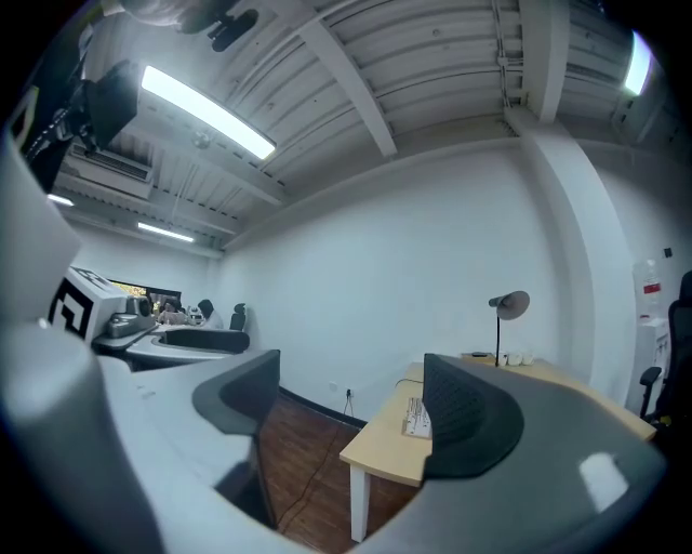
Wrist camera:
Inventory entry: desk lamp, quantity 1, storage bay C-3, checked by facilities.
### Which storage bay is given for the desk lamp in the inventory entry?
Bay C-3

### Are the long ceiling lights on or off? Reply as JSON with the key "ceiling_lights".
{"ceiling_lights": "on"}

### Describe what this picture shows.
A wide-angle view of a white-walled office with a gripper's dark-padded jaws in front, a light wooden table with a desk lamp on it, a dark wood floor, and bright strip lights on the ceiling.

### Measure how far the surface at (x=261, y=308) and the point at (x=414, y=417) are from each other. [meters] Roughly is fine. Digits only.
2.6

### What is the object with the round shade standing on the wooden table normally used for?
Lighting up a work area

